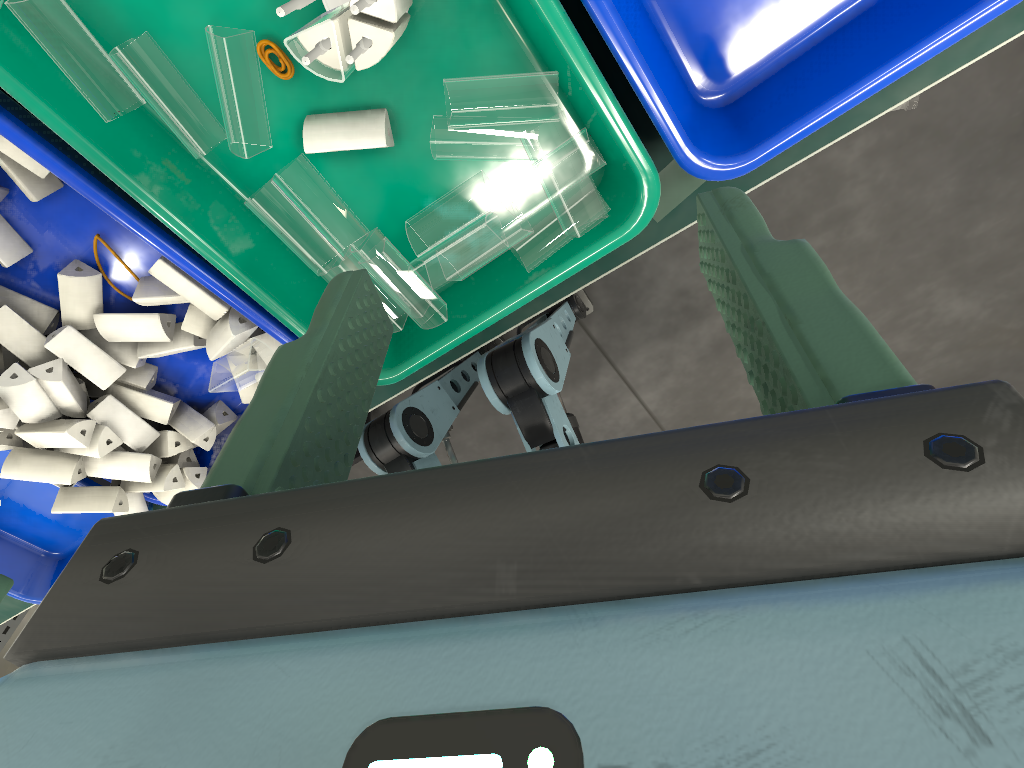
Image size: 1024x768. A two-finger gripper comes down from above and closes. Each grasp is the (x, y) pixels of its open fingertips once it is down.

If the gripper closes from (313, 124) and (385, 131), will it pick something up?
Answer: No

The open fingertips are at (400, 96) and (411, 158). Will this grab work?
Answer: No

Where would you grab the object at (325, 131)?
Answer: [[340, 89], [356, 163]]

